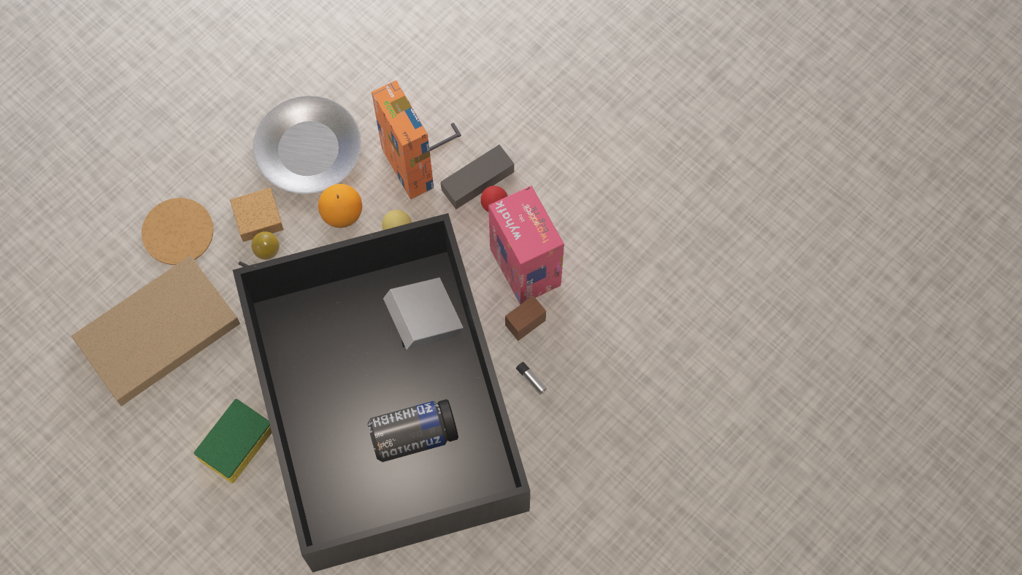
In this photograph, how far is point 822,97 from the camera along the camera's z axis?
7.827 feet

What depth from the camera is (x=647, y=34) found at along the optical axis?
2.42 metres

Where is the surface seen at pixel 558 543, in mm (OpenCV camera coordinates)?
(64, 342, 2158)

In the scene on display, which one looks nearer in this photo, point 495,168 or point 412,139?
point 412,139

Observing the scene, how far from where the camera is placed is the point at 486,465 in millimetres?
2192

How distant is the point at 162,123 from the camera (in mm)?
2373

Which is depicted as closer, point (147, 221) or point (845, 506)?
point (845, 506)

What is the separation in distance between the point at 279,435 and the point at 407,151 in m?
0.42

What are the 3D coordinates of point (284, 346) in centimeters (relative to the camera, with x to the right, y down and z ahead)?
(-31.6, 8.3, 225.1)

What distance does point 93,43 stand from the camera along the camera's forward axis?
2419 mm

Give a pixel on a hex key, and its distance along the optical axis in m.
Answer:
(447, 139), 2.357 m

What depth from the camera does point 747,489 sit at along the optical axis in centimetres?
218.3

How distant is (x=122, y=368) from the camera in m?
2.21

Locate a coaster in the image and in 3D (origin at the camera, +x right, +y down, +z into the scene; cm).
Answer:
[177,230], at (-47.8, -8.1, 231.0)

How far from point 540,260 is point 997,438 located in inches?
26.50

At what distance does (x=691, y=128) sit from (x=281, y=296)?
64.4cm

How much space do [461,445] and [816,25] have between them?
32.89 inches

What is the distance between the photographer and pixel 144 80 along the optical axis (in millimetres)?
2397

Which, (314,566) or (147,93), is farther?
(147,93)
